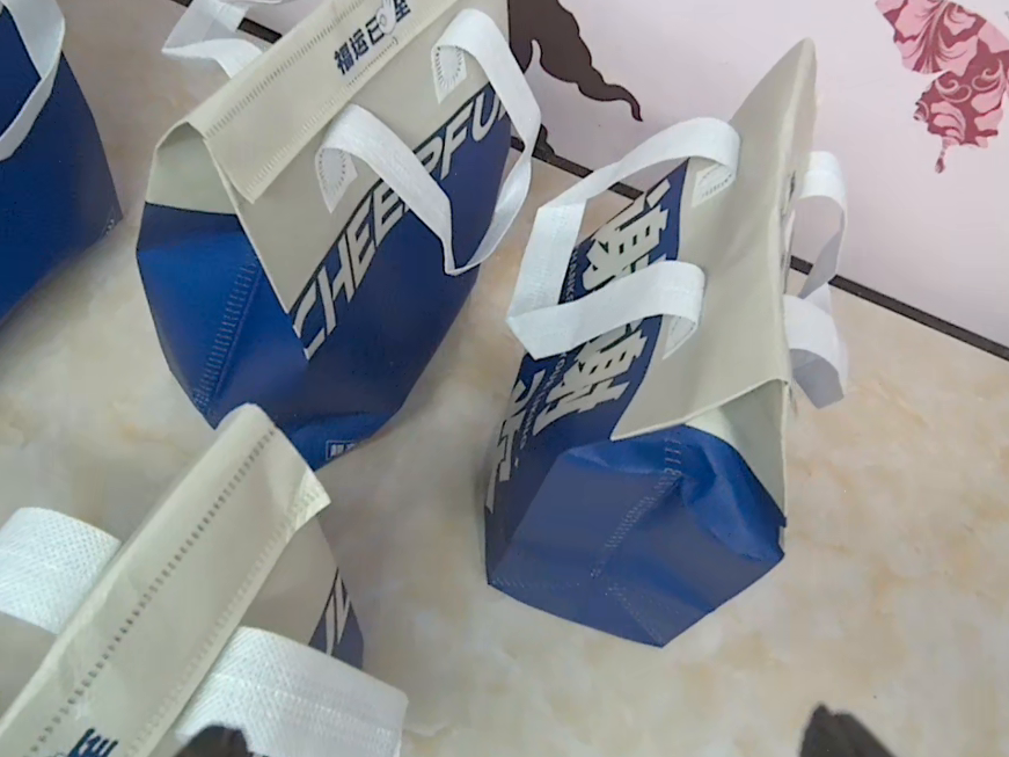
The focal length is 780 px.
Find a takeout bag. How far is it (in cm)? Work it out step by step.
Location: (633, 529)
Opposite edges: (641, 641), (703, 119)
Size in pixels = sqrt((703 - 641)^2 + (641 - 119)^2) = 526 px
Actual size: about 27.2 cm
Distance = focal length * actual size / size in pixels = 780 * 27.2 / 526 = 40.3 cm
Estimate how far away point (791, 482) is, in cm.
54.6
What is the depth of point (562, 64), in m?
0.65
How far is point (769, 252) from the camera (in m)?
0.30
